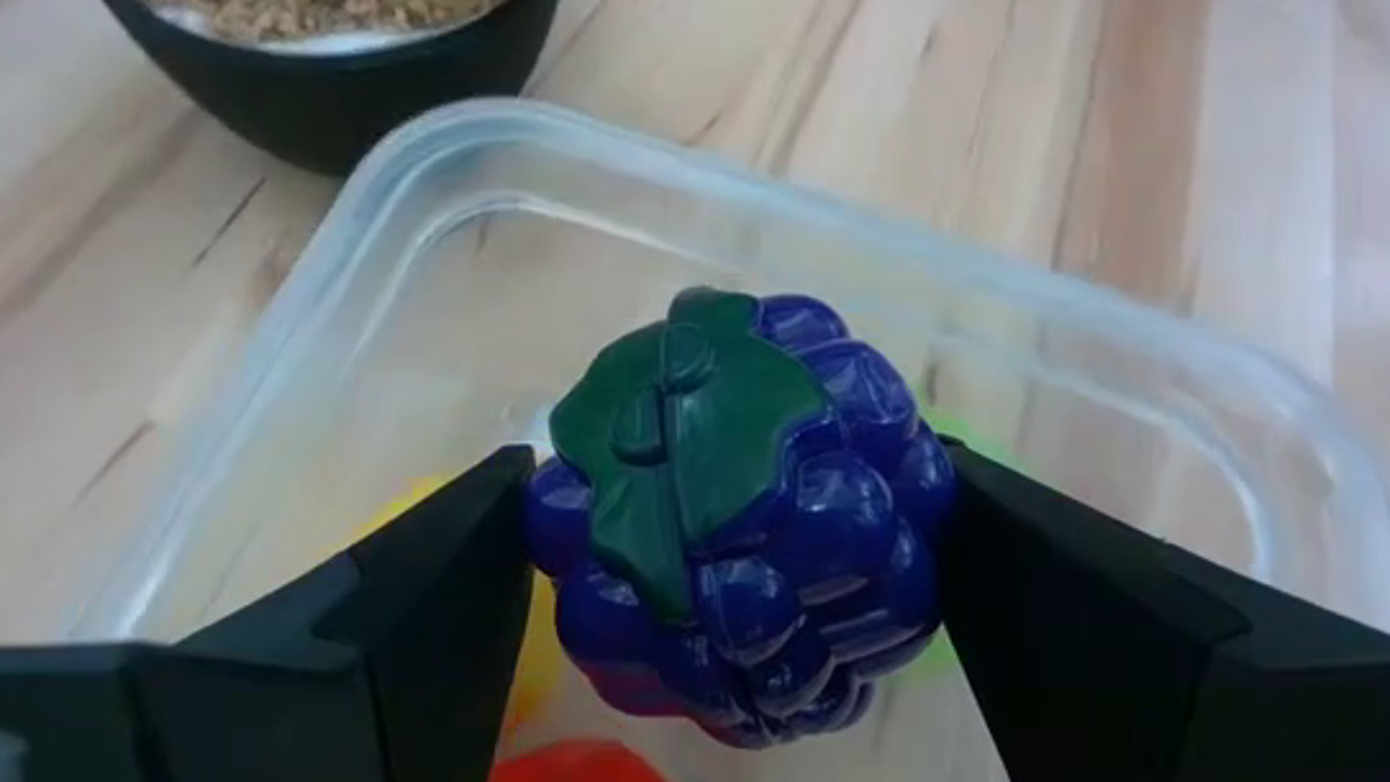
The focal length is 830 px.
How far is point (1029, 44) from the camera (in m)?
0.269
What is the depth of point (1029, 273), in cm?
14.0
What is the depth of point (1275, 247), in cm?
23.9
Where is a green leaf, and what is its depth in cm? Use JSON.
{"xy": [703, 444], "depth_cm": 8.0}
